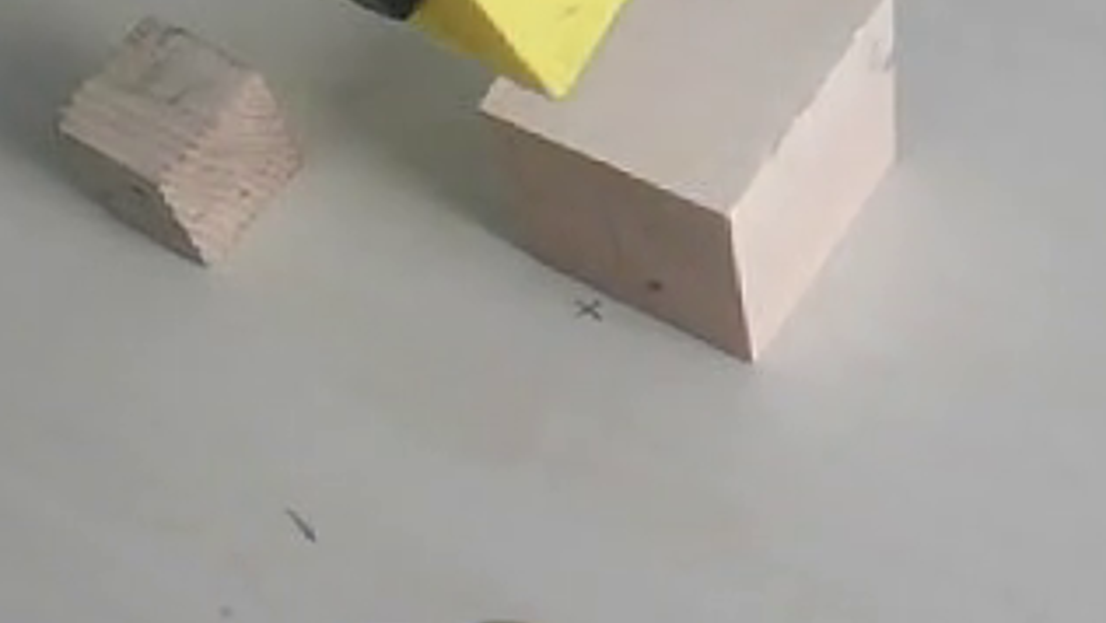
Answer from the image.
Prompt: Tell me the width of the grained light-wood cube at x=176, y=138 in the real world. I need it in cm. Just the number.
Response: 6.7

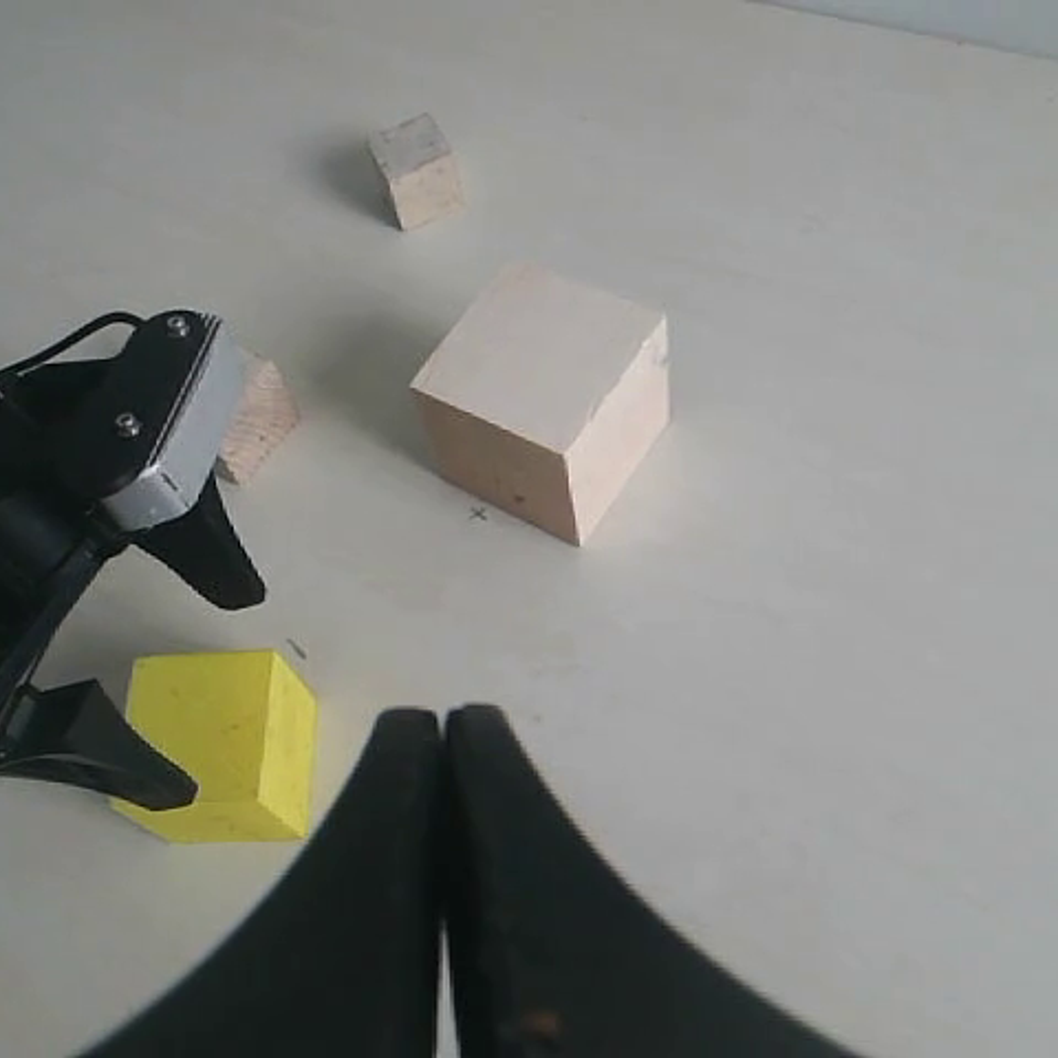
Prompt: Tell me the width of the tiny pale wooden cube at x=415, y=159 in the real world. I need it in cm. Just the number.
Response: 3.9

